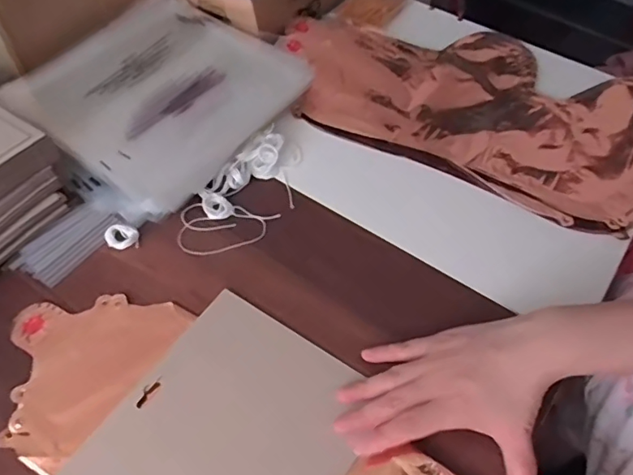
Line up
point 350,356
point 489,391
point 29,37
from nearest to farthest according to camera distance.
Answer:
point 489,391 < point 350,356 < point 29,37

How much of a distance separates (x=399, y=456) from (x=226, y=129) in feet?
1.13

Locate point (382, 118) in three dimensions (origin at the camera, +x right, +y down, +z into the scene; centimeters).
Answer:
(7.1, -12.5, 53.4)

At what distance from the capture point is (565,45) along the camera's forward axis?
2.25m

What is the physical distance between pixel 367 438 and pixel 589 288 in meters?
0.27

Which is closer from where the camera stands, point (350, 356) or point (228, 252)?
point (350, 356)

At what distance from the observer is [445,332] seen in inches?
14.99

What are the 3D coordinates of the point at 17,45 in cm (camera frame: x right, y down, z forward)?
(-29.1, -18.6, 52.8)

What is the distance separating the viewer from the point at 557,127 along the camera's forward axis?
1.745 ft

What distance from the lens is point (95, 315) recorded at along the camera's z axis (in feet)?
1.41

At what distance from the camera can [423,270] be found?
437 mm

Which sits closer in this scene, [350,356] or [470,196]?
[350,356]

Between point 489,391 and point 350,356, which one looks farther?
point 350,356

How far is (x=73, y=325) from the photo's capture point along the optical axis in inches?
16.77

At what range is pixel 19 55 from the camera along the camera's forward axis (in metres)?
0.54

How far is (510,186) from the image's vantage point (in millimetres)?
478

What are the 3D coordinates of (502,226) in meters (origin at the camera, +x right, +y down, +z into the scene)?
(0.185, -0.011, 0.489)

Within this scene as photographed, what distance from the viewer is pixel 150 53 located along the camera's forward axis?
1.787ft

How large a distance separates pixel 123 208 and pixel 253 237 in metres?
0.12

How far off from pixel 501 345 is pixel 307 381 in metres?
0.15

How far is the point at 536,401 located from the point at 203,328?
0.26 metres

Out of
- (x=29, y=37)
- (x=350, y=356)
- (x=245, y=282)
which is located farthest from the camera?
(x=29, y=37)

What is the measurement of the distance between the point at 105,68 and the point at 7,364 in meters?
0.30
